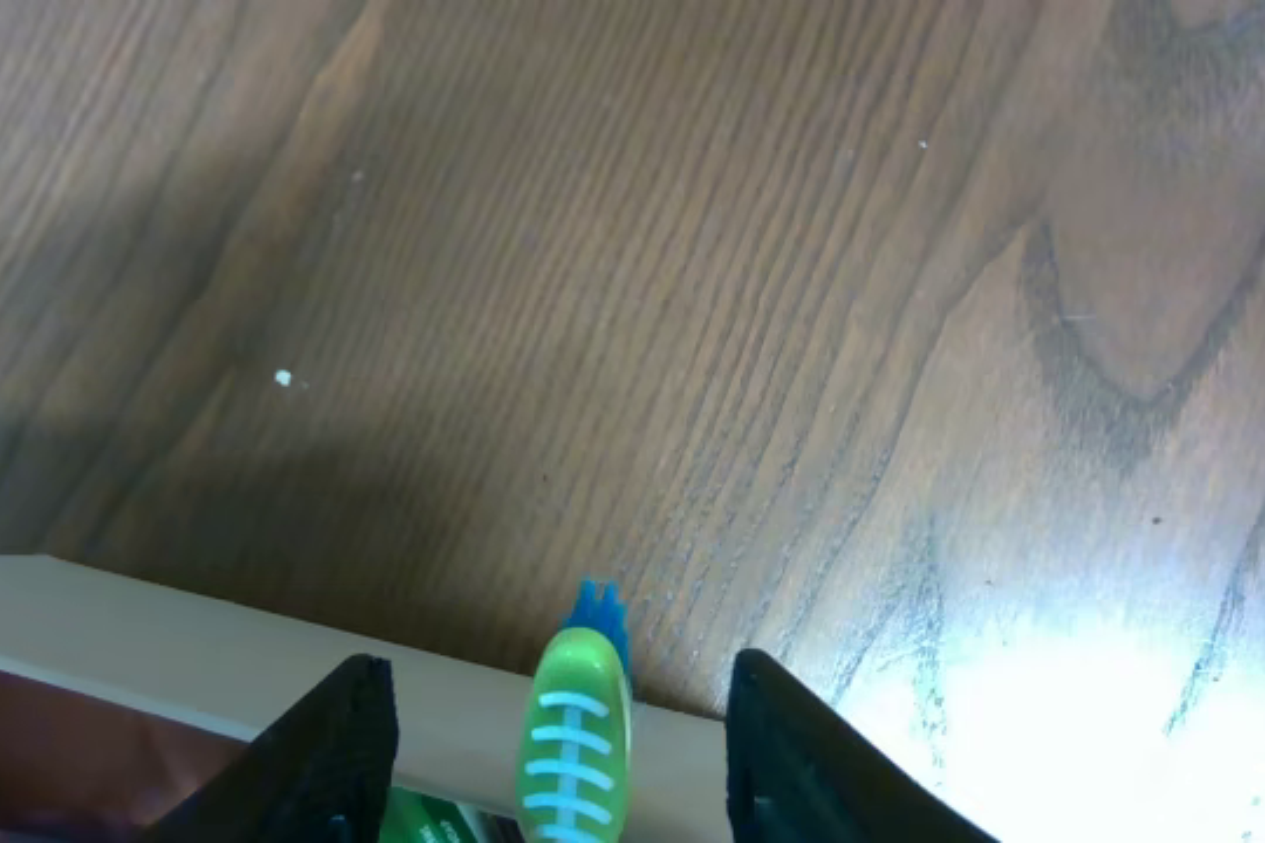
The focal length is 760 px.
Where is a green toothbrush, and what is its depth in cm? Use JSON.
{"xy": [577, 717], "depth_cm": 7.9}
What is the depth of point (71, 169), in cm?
23.1
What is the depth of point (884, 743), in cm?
17.3
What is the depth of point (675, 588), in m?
0.19
